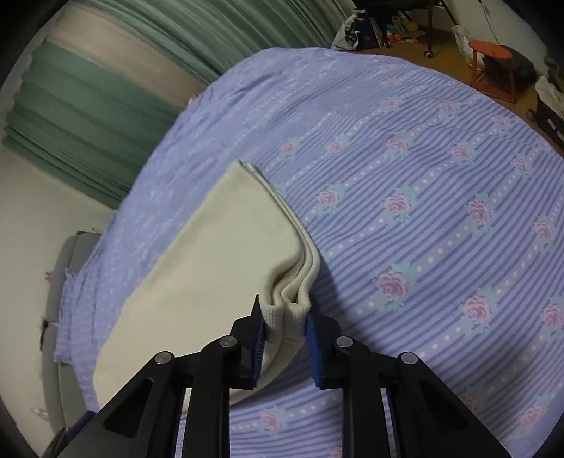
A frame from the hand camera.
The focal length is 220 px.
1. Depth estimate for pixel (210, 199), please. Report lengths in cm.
27.2 cm
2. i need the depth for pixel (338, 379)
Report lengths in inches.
2.5 in
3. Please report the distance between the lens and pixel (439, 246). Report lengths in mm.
121 mm
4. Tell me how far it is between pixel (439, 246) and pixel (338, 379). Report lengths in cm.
11.2 cm
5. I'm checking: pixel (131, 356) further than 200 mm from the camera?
Yes
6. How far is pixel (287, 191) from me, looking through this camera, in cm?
21.9 cm
